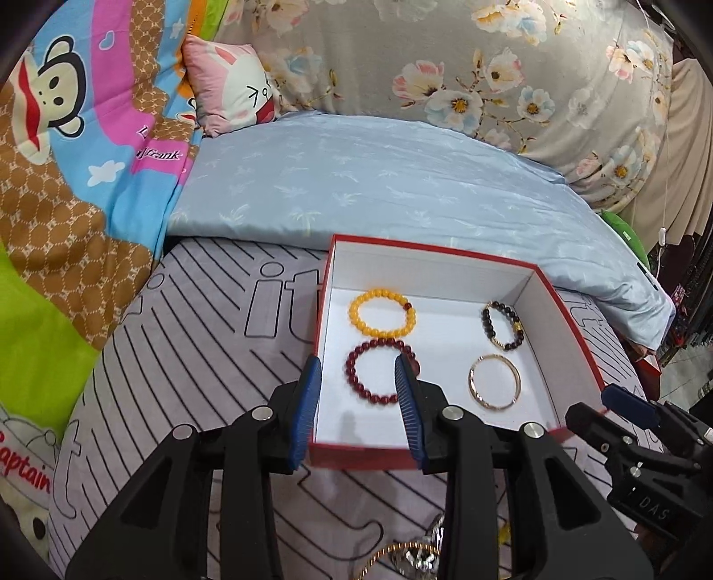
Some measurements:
the spot at (185,374) camera range - 18.3 centimetres
est. distance the spot at (389,260) to the spot at (333,169) - 27.4 centimetres
the spot at (253,258) depth (from camera) - 30.0 centimetres
